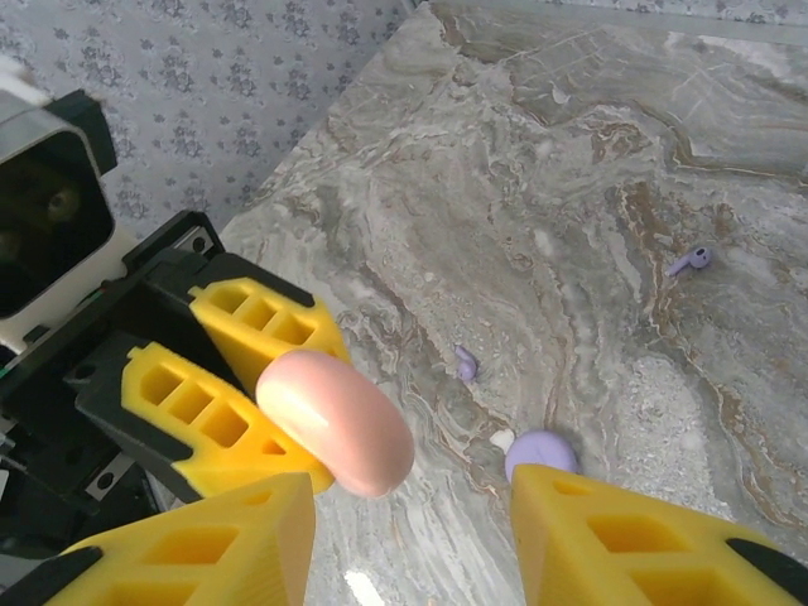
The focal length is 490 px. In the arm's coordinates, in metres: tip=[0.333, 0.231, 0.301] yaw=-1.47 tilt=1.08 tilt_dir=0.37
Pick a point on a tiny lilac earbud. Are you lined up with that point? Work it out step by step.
Tiny lilac earbud: at (467, 369)
Going straight down, the gripper lands at: (615, 577)
Offset right in the picture ≈ -0.081 m
Offset up in the picture ≈ 0.156 m
Picture right, in the arm's axes = (cos(yaw), sin(yaw)) = (cos(-1.47), sin(-1.47)) = (0.101, -0.995)
Picture up, in the arm's axes = (-sin(yaw), cos(yaw)) = (0.995, 0.101)
Move = offset right · picture right + offset up · picture up = -0.081 · (0.101, -0.995) + 0.156 · (0.995, 0.101) = (0.147, 0.096) m
Goal = tip + move = (0.333, 0.231) + (0.147, 0.096) = (0.480, 0.327) m
Length of the move = √(0.147² + 0.096²) = 0.176 m
Lined up (within 0.02 m)? 0.176 ≥ 0.02, so no
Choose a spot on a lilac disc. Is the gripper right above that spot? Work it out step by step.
Lilac disc: at (548, 448)
Going straight down, the gripper lands at: (615, 577)
Offset right in the picture ≈ -0.025 m
Offset up in the picture ≈ 0.080 m
Picture right, in the arm's axes = (cos(yaw), sin(yaw)) = (cos(-1.47), sin(-1.47)) = (0.101, -0.995)
Picture up, in the arm's axes = (-sin(yaw), cos(yaw)) = (0.995, 0.101)
Move = offset right · picture right + offset up · picture up = -0.025 · (0.101, -0.995) + 0.080 · (0.995, 0.101) = (0.077, 0.033) m
Goal = tip + move = (0.333, 0.231) + (0.077, 0.033) = (0.410, 0.264) m
Length of the move = √(0.077² + 0.033²) = 0.084 m
Lined up (within 0.02 m)? 0.084 ≥ 0.02, so no
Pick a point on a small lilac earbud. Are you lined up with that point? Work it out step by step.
Small lilac earbud: at (700, 258)
Going straight down, the gripper lands at: (615, 577)
Offset right in the picture ≈ 0.107 m
Offset up in the picture ≈ 0.199 m
Picture right, in the arm's axes = (cos(yaw), sin(yaw)) = (cos(-1.47), sin(-1.47)) = (0.101, -0.995)
Picture up, in the arm's axes = (-sin(yaw), cos(yaw)) = (0.995, 0.101)
Move = offset right · picture right + offset up · picture up = 0.107 · (0.101, -0.995) + 0.199 · (0.995, 0.101) = (0.209, -0.086) m
Goal = tip + move = (0.333, 0.231) + (0.209, -0.086) = (0.542, 0.145) m
Length of the move = √(0.209² + (-0.086)²) = 0.226 m
Lined up (within 0.02 m)? 0.226 ≥ 0.02, so no
